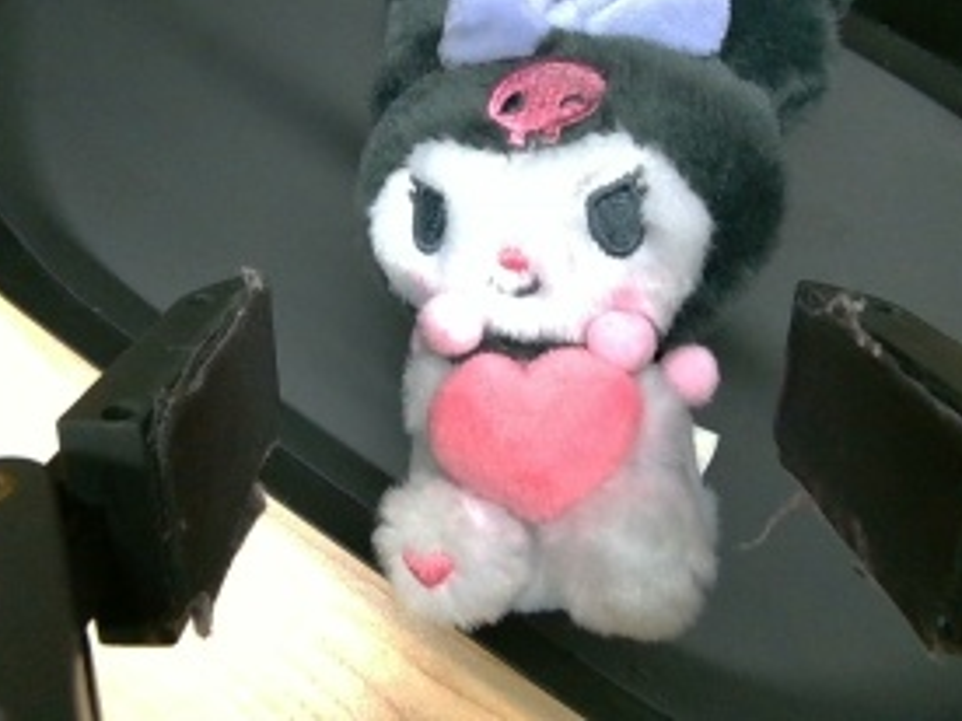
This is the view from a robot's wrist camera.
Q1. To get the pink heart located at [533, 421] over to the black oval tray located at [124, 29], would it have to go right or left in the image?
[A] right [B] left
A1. B

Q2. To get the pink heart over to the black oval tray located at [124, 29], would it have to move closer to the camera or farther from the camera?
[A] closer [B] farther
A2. B

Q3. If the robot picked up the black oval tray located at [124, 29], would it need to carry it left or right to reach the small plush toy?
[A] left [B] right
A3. B

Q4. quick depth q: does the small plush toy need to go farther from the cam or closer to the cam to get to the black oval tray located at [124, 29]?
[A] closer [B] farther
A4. B

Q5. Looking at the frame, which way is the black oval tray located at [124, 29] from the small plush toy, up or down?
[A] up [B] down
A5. A

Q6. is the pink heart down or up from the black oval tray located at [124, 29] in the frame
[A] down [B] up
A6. A

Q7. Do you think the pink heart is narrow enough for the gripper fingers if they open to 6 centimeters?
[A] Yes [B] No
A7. A

